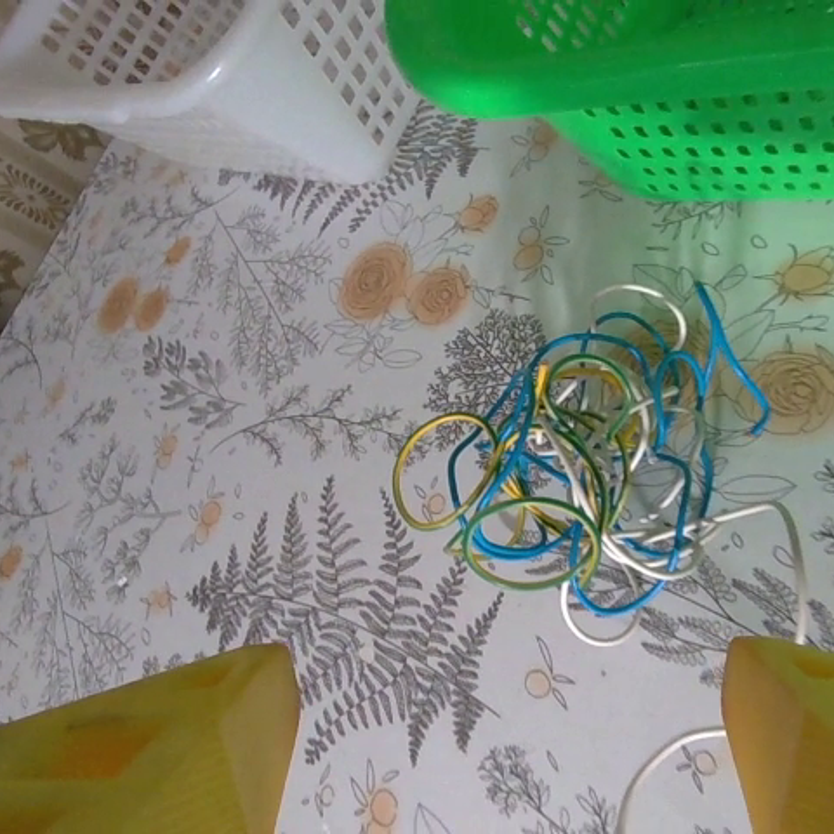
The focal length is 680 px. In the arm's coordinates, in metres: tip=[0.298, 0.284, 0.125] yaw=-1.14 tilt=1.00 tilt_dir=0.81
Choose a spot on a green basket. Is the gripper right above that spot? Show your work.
Green basket: pixel (775, 87)
Going straight down, the gripper lands at: (713, 707)
Error right in the picture ≈ 0.051 m
Error up in the picture ≈ 0.102 m
Picture right, in the arm's axes = (cos(yaw), sin(yaw)) = (cos(-1.14), sin(-1.14)) = (0.418, -0.909)
Picture up, in the arm's axes = (-sin(yaw), cos(yaw)) = (0.909, 0.418)
Move = error right × picture right + error up × picture up = 0.051 × (0.418, -0.909) + 0.102 × (0.909, 0.418) = (0.114, -0.004) m
Target = tip + move = (0.298, 0.284) + (0.114, -0.004) = (0.412, 0.280) m
Length of the move = √(0.114² + (-0.004)²) = 0.114 m
Lined up (within 0.02 m)? 0.114 ≥ 0.02, so no
